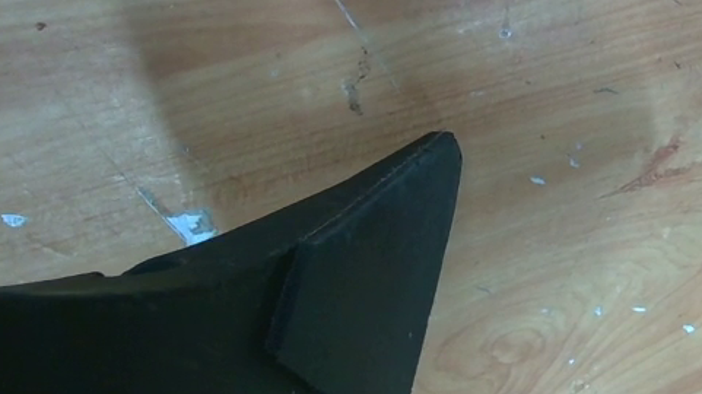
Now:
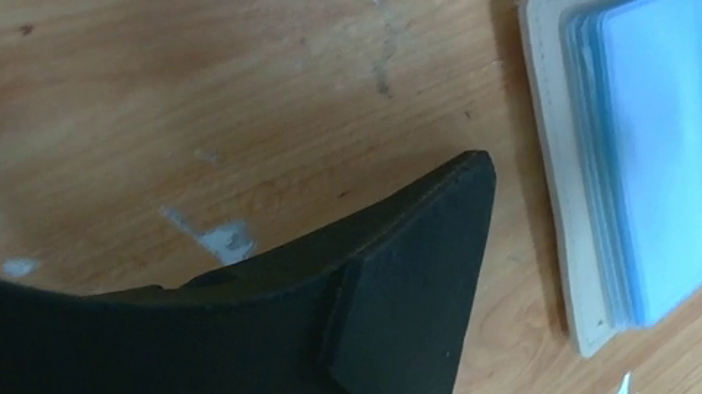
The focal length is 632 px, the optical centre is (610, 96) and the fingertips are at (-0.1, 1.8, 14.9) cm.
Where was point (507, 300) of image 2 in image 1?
[471, 329]
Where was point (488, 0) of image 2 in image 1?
[468, 32]
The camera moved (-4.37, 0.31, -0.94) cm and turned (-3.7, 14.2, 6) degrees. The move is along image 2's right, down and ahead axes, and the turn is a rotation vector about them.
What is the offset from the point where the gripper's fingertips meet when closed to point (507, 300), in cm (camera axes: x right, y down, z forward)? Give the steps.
Same point in image 1: (471, 329)
Lens distortion: small
Without the rotation = (471, 329) rotated by (3.7, -14.2, -6) degrees = (325, 324)
Parallax in x = 325 - 507 = -182 px
Pixels from centre = 325 - 610 = -285 px
Depth = (focal length × move right - pixels from centre × move ahead) / parallax = (632 × (-4.37) - (-285) × (-0.94)) / (-182) = (-2761.84 - 267.9) / (-182) = -3029.74 / (-182) = 16.6 cm
Right of the camera = (x - centre x) × depth / focal length = (507 - 610) × 16.6 / 632 = -2.7 cm
Down from the camera = (y - centre y) × depth / focal length = (300 - 96) × 16.6 / 632 = 5.4 cm
From the fingertips = (right, down, depth) - fingertips = (-2.7, 5.4, 16.6) - (-0.1, 1.8, 14.9) = (-2.6, 3.6, 1.7) cm
Between the fingers? no
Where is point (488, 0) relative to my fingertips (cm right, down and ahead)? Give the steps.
Same point in image 1: (468, 32)
Lens distortion: small
Without the rotation = (468, 32) rotated by (3.7, -14.2, -6) degrees = (279, 8)
Parallax in x = 279 - 488 = -209 px
Pixels from centre = 279 - 610 = -331 px
Depth = (focal length × move right - pixels from centre × move ahead) / parallax = (632 × (-4.37) - (-331) × (-0.94)) / (-209) = (-2761.84 - 311.14) / (-209) = -3072.98 / (-209) = 14.7 cm
Right of the camera = (x - centre x) × depth / focal length = (488 - 610) × 14.7 / 632 = -2.8 cm
Down from the camera = (y - centre y) × depth / focal length = (0 - 96) × 14.7 / 632 = -2.2 cm
From the fingertips = (right, down, depth) - fingertips = (-2.8, -2.2, 14.7) - (-0.1, 1.8, 14.9) = (-2.7, -4.0, -0.2) cm
Between the fingers? no
